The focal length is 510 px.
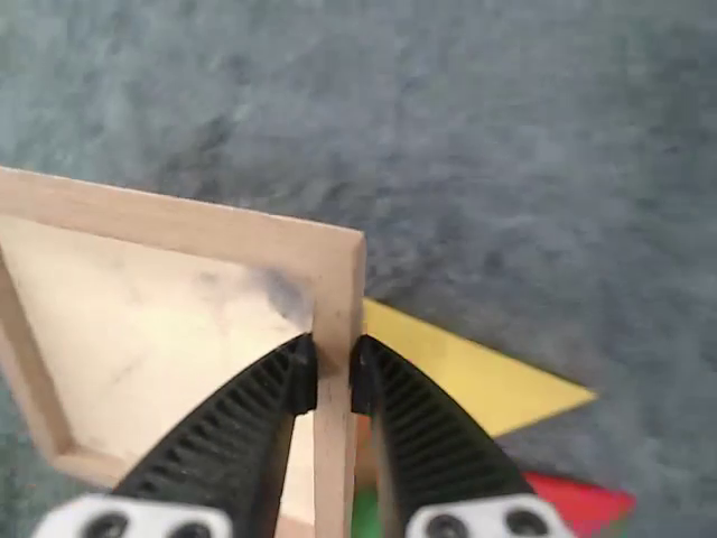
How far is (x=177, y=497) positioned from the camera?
0.079 m

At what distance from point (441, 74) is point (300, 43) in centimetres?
5.7

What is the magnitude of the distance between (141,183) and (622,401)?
0.206 m

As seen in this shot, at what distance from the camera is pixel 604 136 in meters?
0.192

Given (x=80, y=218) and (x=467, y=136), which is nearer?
(x=80, y=218)

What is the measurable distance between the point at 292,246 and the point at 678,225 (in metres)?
0.152

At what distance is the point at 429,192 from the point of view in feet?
0.646

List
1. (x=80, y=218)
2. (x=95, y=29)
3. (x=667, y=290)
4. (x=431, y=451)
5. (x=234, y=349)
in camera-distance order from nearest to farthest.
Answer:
(x=431, y=451), (x=80, y=218), (x=234, y=349), (x=667, y=290), (x=95, y=29)

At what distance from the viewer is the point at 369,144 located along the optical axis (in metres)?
0.199

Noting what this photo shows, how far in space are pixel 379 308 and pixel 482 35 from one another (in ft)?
0.368

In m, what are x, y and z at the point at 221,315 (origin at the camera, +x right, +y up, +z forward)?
(-0.038, -0.015, 0.146)

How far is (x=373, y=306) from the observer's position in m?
0.196

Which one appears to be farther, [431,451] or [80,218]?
[80,218]

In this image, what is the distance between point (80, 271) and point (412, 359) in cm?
11.7

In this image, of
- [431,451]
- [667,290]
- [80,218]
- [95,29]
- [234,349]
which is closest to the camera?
[431,451]

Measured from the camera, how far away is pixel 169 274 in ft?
0.468

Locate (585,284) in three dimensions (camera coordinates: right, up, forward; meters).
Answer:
(0.087, -0.008, 0.192)

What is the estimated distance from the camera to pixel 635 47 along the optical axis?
19.1cm

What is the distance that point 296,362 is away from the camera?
11.3 cm

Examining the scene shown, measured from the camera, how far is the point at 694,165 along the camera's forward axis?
0.620 feet

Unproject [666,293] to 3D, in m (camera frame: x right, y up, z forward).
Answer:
(0.116, -0.011, 0.189)
